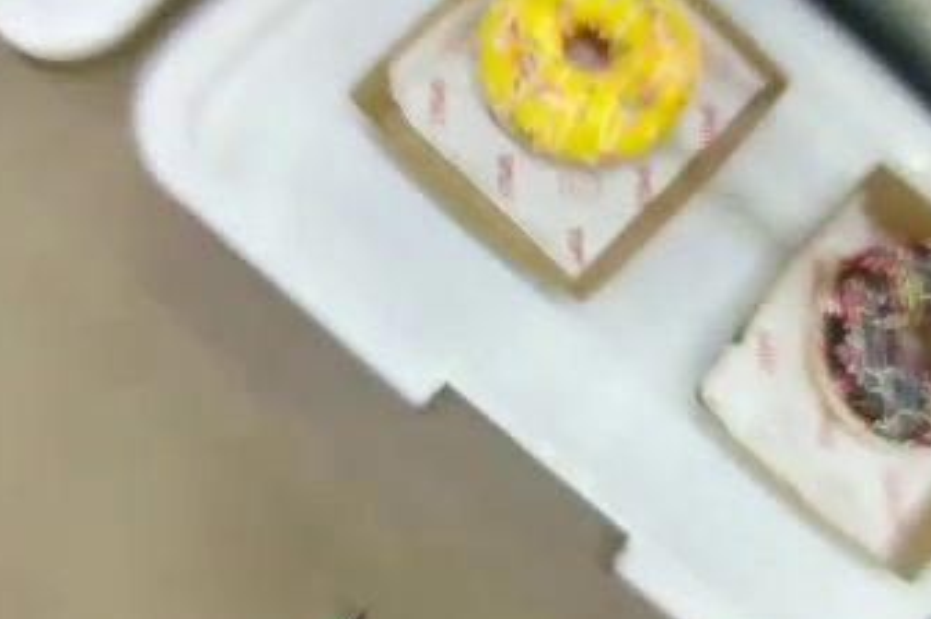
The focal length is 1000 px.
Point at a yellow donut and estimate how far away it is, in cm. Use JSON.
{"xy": [584, 37], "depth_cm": 40.4}
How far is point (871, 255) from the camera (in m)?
0.423
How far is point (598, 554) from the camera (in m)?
0.418
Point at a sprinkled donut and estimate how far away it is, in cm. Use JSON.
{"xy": [915, 332], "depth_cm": 41.4}
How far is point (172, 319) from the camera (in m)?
0.391
